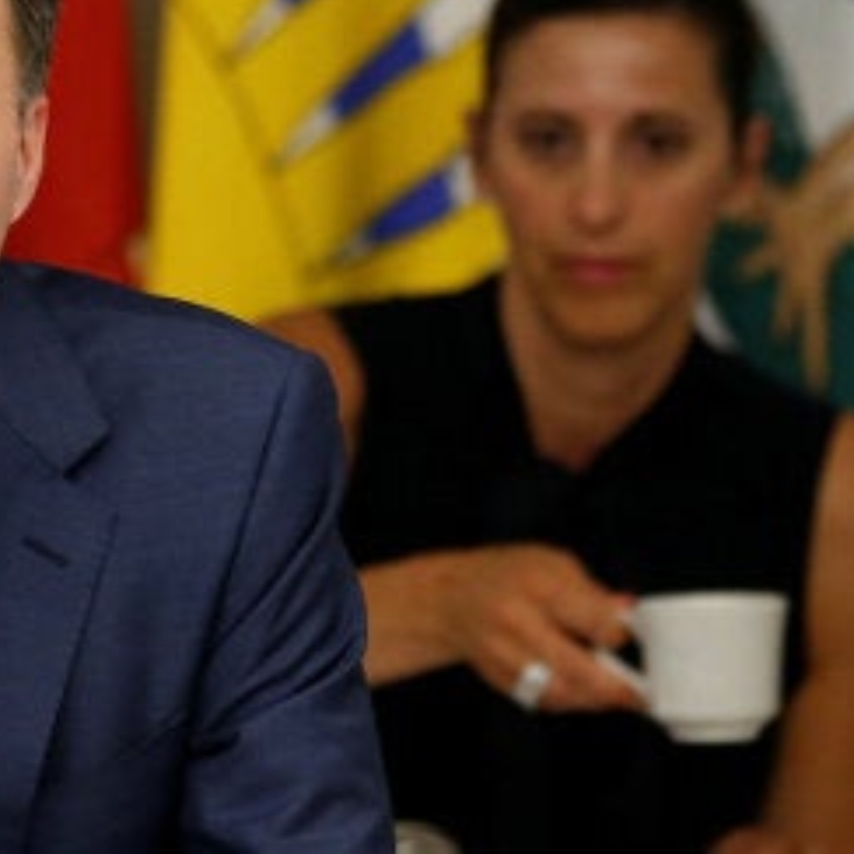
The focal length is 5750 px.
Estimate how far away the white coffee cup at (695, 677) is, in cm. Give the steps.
Endpoints: (622, 668), (784, 668)
Real size ≈ 18.8 cm
Apparent size = 784 − 622 = 162 px
Distance = focal length × real size / apparent size = 5750 × 18.8 / 162 = 667.3 cm
